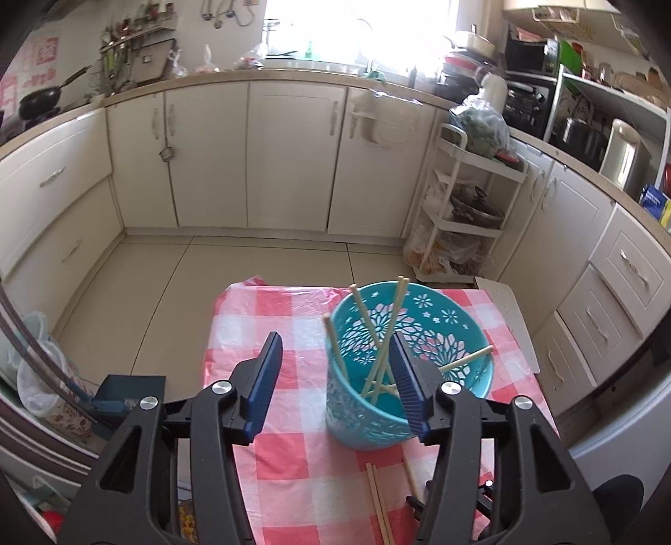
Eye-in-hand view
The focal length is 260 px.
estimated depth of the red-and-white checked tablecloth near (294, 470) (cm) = 20.9
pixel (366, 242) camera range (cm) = 125.5
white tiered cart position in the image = (466, 201)
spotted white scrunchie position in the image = No spotted white scrunchie in view.
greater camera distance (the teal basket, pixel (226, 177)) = pixel (226, 177)
